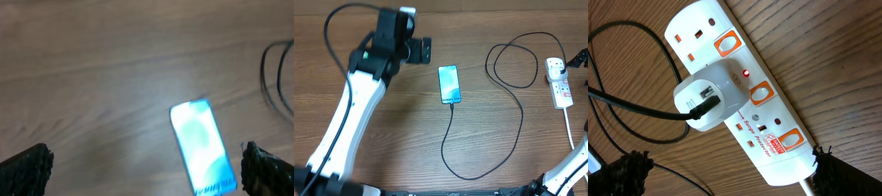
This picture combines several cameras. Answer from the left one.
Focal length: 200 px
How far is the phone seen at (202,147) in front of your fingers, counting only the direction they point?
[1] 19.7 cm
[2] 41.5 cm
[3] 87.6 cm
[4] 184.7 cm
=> [1]
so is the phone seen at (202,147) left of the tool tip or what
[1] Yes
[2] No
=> [2]
